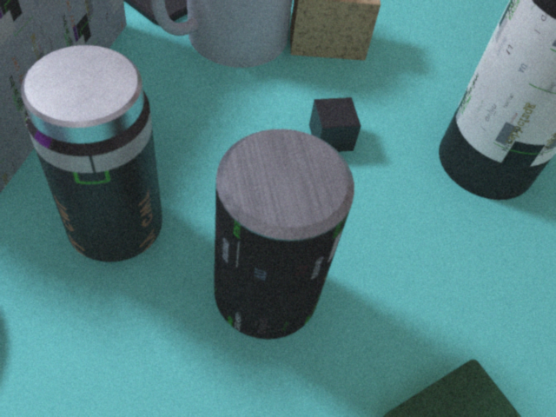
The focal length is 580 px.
Which one is closer to the lens, the cube at <335, 122> or the can at <277, 228>, in this image?
Of the cube at <335, 122> and the can at <277, 228>, nearest the camera position is the can.
What distance separates the jar at <95, 149> from the camera? (in millimetres)
The picture puts the jar at <95, 149> at a depth of 285 mm.
Is the surface at <344, 82> or is the surface at <263, 170> the farther one from the camera?
Between the surface at <344, 82> and the surface at <263, 170>, the greater distance from the camera belongs to the surface at <344, 82>.
What's the range from the camera to the surface at <283, 40>? (in millimetres)
The estimated depth of the surface at <283, 40> from the camera is 498 mm.
Measure the straight-line distance from the can at <277, 228> to the surface at <115, 287>. (in millimetres)
The distance separating the can at <277, 228> and the surface at <115, 287> is roughly 154 mm.
Compute the depth of the surface at <367, 211> in camera coordinates. (in millimetres)
Measured from the camera, the surface at <367, 211> is 418 mm away.
Can you see whether the surface at <53, 17> or the surface at <473, 36> is farther from the camera?
Of the surface at <53, 17> and the surface at <473, 36>, the more remote from the camera is the surface at <473, 36>.
